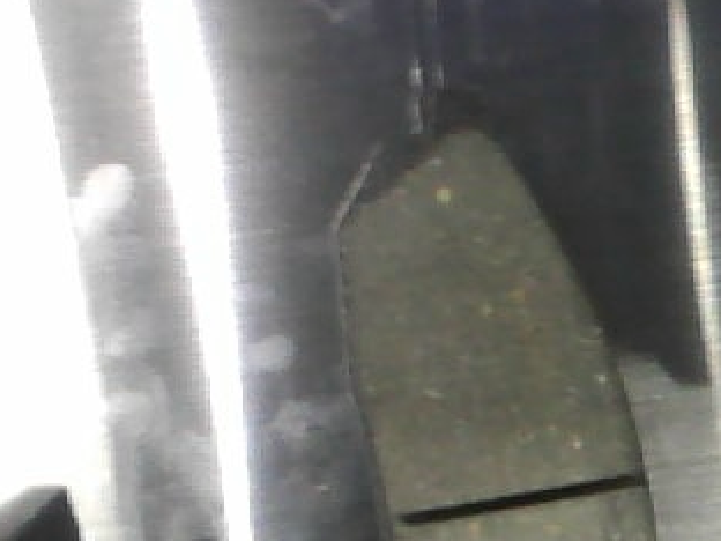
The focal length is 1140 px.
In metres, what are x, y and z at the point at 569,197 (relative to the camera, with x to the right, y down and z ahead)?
(0.028, -0.010, 0.153)

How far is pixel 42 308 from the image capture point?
0.510ft

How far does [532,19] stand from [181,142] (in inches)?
2.00

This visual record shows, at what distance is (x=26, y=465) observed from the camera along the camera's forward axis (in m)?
0.153

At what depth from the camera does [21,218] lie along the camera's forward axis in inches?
6.19

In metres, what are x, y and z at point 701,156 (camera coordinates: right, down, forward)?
(0.046, -0.016, 0.151)

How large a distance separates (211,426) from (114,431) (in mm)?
12

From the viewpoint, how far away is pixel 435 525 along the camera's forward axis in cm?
14.3

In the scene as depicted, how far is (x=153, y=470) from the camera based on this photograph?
15.1 centimetres

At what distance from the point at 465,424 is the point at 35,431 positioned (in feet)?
0.183

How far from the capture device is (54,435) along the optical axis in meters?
0.153

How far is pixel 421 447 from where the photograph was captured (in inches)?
5.68

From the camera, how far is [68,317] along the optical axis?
0.155 metres

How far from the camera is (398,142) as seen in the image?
0.155 metres

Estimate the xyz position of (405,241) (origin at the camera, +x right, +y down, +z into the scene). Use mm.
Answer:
(6, -4, 149)

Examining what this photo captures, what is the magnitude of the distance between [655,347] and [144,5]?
0.083 m

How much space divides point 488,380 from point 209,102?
0.175 feet

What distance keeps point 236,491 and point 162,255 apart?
1.28 inches
